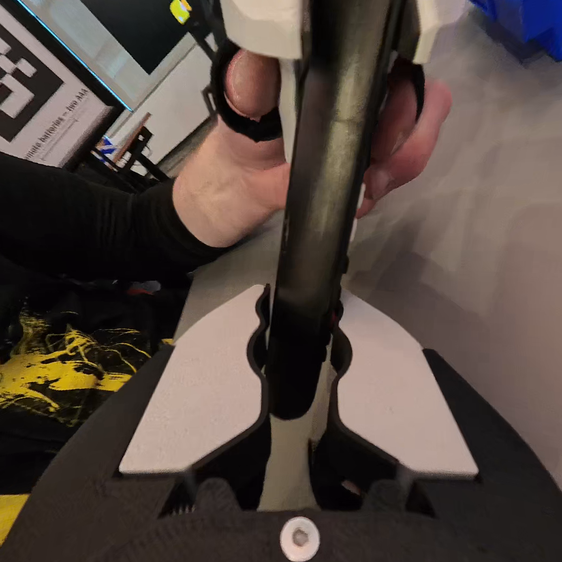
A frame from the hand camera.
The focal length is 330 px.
1. how far between point (127, 355) and point (526, 268)
(1) 19cm (2) 31cm (3) 12cm
2
2. Does point (526, 268) appear deeper in the image than point (375, 459)?
(1) No (2) Yes
2
3. hey which is further back, point (127, 355) or point (193, 41)
(1) point (193, 41) (2) point (127, 355)
1
4. Point (423, 442) or point (30, 409): which one is farther away from the camera?
(1) point (30, 409) (2) point (423, 442)
1
5. How far into the scene is point (318, 162), counting from the camera?
(1) 4cm (2) 9cm
2
